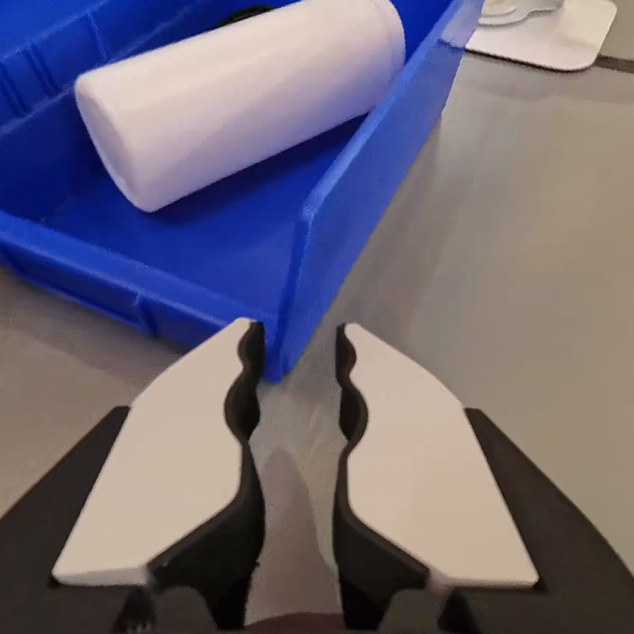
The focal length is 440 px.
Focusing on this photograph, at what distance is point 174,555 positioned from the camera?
60 millimetres

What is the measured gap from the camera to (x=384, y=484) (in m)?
0.07

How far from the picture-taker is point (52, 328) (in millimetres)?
222

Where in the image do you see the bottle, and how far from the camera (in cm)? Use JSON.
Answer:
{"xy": [236, 100], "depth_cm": 24.0}

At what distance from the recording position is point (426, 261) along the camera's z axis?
0.847 ft

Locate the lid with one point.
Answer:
(247,11)

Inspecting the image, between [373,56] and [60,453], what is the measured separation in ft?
0.90

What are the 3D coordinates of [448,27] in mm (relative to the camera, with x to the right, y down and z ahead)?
(55, -121, 205)

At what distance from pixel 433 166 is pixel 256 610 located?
284 millimetres

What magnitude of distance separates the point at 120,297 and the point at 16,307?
93mm

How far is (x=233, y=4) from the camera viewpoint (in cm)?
37.0

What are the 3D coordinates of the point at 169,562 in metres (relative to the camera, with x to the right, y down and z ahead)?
(-0.021, 0.036, 0.059)

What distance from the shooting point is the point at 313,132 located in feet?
0.94

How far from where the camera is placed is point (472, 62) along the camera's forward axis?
0.41 metres

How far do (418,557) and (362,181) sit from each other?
0.14 meters

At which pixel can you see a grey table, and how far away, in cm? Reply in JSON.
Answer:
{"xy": [600, 293], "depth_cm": 24.5}

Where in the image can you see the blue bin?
(373,203)

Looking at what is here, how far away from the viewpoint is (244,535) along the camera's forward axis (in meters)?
0.07
